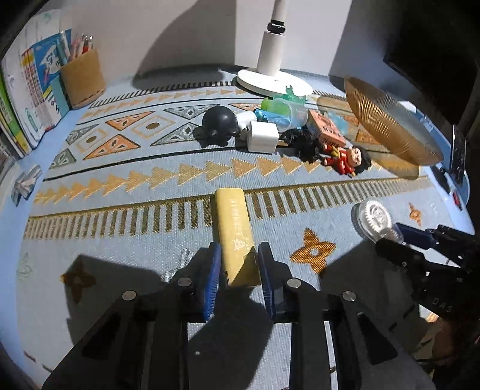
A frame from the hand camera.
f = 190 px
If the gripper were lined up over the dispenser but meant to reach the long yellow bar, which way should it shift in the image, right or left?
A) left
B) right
A
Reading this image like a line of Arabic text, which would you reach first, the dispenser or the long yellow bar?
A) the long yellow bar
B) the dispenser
B
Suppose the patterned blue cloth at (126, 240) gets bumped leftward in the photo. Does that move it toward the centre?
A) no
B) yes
A
